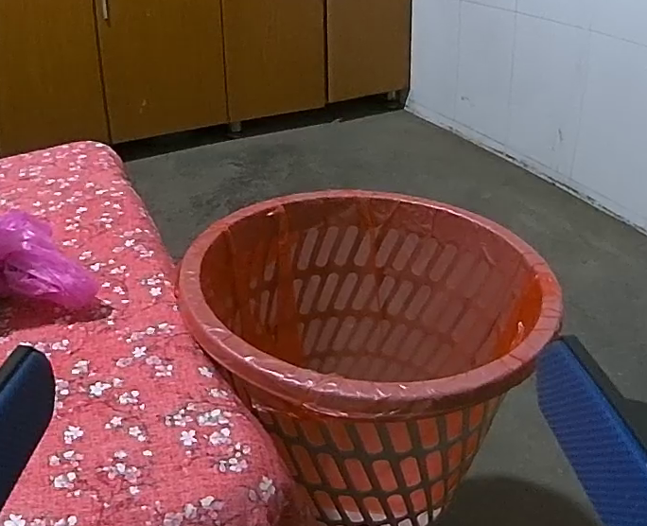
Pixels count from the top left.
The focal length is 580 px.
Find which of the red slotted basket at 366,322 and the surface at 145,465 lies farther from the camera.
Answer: The red slotted basket at 366,322, by depth.
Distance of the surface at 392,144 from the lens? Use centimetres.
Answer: 197 centimetres or so.
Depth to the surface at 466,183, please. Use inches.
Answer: Roughly 67 inches from the viewpoint.
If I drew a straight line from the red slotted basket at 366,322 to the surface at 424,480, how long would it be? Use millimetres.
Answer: Approximately 219 millimetres.
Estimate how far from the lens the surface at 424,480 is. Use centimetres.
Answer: 39 centimetres, roughly.
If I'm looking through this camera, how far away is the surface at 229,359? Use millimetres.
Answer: That's 337 millimetres.
